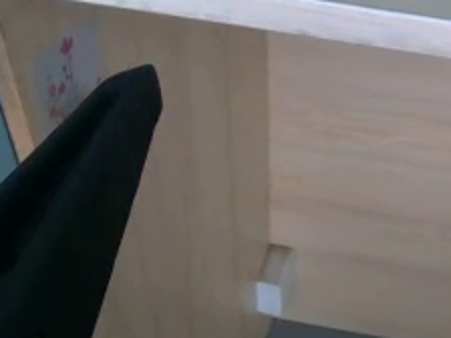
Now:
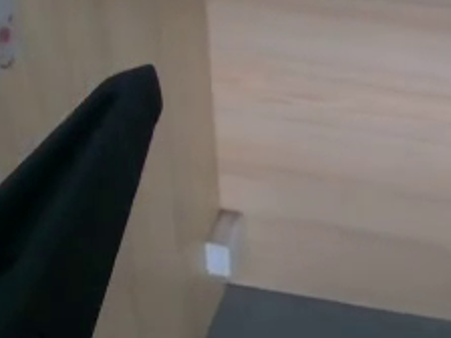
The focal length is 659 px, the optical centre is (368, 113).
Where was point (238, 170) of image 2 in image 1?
[293, 205]
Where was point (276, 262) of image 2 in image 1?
[328, 298]
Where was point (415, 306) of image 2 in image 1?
out of view
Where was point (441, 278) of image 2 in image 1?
out of view
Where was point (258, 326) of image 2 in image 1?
out of view
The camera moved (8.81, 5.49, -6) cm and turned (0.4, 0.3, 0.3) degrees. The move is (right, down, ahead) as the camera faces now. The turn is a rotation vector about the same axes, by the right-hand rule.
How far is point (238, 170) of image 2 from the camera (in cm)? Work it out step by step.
Match in image 1: (293, 205)
Lens distortion: small
Corrected for the turn = (293, 205) rotated by (-0.4, -0.3, -0.3) degrees = (290, 210)
Shift in x = 290 - 238 = 52 px
Pixels from centre = 290 - 368 = -78 px
Depth = (focal length × move right - pixels from centre × move ahead) / shift = (659 × 8.81 - (-78) × (-6)) / 52 = (5805.79 - 468) / 52 = 5337.79 / 52 = 102.6 cm
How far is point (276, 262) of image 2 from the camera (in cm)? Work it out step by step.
Match in image 1: (328, 298)
Lens distortion: small
Corrected for the turn = (328, 298) rotated by (-0.4, -0.3, -0.3) degrees = (325, 303)
Shift in x = 325 - 276 = 49 px
Pixels from centre = 325 - 368 = -43 px
Depth = (focal length × move right - pixels from centre × move ahead) / shift = (659 × 8.81 - (-43) × (-6)) / 49 = (5805.79 - 258) / 49 = 5547.79 / 49 = 113.2 cm
